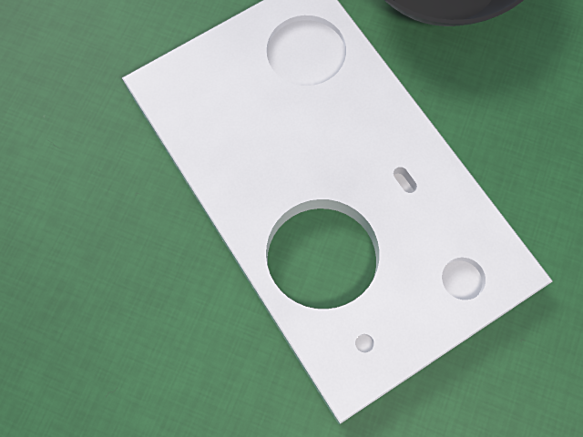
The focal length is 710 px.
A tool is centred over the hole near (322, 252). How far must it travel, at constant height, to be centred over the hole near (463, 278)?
54mm

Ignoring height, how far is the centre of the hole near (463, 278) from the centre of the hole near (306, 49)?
114mm

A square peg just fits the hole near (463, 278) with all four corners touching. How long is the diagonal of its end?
16mm

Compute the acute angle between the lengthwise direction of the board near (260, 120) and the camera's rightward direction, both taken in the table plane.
58 degrees

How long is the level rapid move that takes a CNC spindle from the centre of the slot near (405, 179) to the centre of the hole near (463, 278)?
45mm

